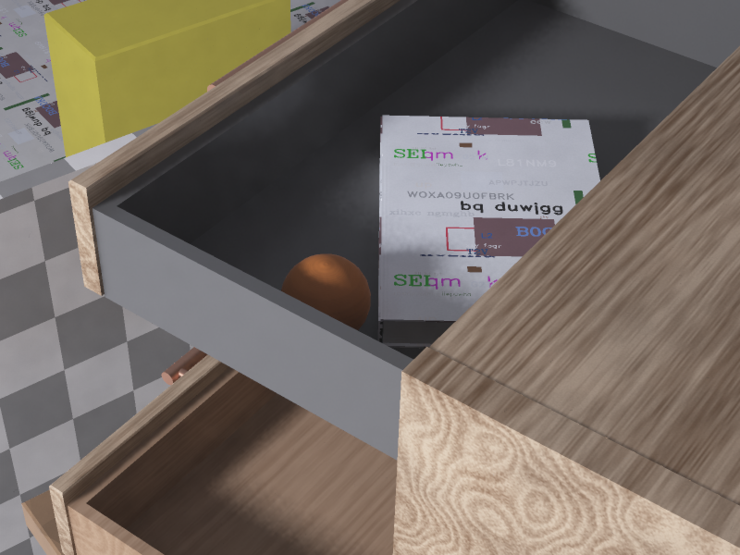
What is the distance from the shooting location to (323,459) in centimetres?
94.2

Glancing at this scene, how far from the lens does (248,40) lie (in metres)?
2.186

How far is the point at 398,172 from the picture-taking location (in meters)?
0.727

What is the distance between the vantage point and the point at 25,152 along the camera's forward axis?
8.738 ft

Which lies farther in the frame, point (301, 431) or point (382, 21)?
point (301, 431)

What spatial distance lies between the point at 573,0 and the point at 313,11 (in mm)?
2270

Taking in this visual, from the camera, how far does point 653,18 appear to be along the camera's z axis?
0.857 metres

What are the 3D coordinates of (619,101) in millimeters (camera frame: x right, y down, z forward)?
(150, -106, 817)

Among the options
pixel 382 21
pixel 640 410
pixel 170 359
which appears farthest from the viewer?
pixel 170 359

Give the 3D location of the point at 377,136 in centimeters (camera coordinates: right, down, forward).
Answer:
(0.5, -8.1, 78.4)

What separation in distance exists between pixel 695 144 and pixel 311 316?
20.1 cm

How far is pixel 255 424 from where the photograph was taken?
3.170 feet

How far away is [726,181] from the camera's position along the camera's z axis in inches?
24.22

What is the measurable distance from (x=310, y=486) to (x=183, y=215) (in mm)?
295

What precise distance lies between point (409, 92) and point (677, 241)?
0.916 feet

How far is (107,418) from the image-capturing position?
3.983 ft

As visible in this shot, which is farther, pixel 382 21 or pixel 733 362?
pixel 382 21
